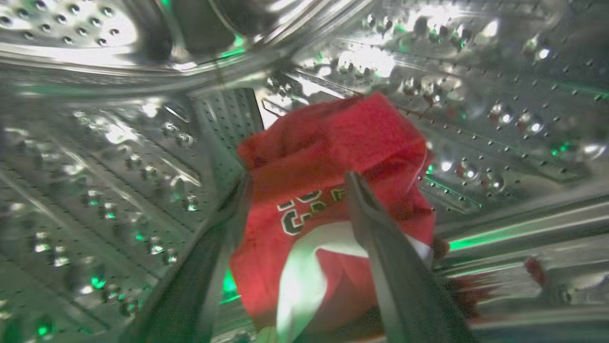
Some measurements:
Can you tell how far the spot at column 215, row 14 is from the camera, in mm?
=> Looks like 240 mm.
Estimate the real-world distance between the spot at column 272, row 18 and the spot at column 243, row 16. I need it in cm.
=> I'd say 3.2 cm.
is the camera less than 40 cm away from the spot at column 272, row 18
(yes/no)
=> yes
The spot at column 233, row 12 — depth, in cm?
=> I'd say 24.4 cm.
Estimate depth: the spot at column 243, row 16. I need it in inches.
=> 9.8 in from the camera.
